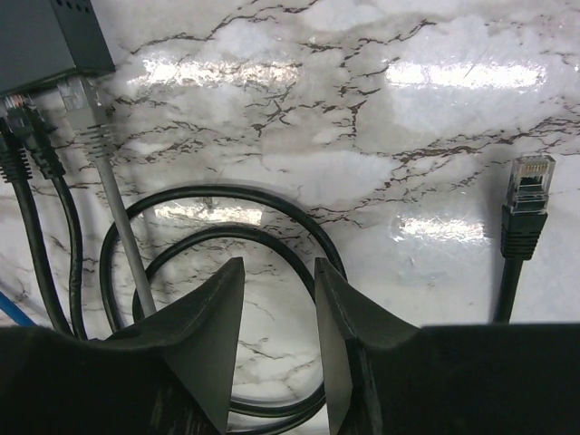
> Range to the grey plug at pixel x=82, y=100?
a: 1.3 inches b: 5.6 inches c: 2.7 inches d: 11.8 inches
b
> depth of the loose black plug at pixel x=528, y=194
a: 3.1 inches b: 5.2 inches
b
> What's the distance from my viewpoint to the spot at pixel x=322, y=321?
a: 7.8 inches b: 13.2 inches c: 4.5 inches d: 22.6 inches
c
> Tell me the distance between the camera and the spot at pixel x=111, y=178.
a: 3.2 inches b: 6.2 inches c: 1.6 inches d: 0.8 inches
b
> Now find how far the loose black plug at pixel x=528, y=194 is from the grey plug at pixel x=82, y=100.
a: 3.4 inches b: 7.0 inches
b
